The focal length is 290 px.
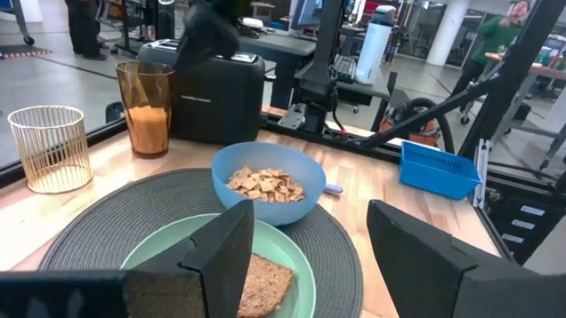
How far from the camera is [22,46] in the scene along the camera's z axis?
3.923 metres

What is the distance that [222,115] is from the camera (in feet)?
1.902

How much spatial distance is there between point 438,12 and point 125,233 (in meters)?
4.933

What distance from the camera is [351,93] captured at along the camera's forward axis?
3.891ft

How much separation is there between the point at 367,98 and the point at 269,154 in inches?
31.49

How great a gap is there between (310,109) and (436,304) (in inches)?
25.62

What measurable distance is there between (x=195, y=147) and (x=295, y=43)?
2.676ft

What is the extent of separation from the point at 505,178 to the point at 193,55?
70.4 cm

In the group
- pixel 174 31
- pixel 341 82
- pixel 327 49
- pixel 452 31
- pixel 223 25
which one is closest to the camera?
pixel 223 25

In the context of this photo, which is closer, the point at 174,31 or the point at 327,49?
the point at 327,49

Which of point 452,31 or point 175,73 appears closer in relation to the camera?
point 175,73

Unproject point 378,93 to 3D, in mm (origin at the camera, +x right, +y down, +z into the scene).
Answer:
(380, -260, 1141)

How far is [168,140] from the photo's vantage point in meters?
0.551

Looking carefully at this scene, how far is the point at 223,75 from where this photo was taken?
54.4 cm

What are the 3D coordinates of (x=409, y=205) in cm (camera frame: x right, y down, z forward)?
(23.6, 8.7, 53.2)

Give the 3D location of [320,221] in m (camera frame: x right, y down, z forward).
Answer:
(0.059, 0.097, 0.446)

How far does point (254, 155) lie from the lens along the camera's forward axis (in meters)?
0.507

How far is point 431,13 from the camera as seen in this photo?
4095 mm

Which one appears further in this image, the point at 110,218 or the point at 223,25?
the point at 110,218

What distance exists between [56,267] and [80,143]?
0.186 m

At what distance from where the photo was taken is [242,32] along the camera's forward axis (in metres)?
1.182

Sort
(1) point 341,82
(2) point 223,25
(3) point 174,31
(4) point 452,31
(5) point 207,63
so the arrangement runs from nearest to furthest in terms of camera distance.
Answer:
1. (2) point 223,25
2. (5) point 207,63
3. (1) point 341,82
4. (3) point 174,31
5. (4) point 452,31

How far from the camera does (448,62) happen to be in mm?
4313
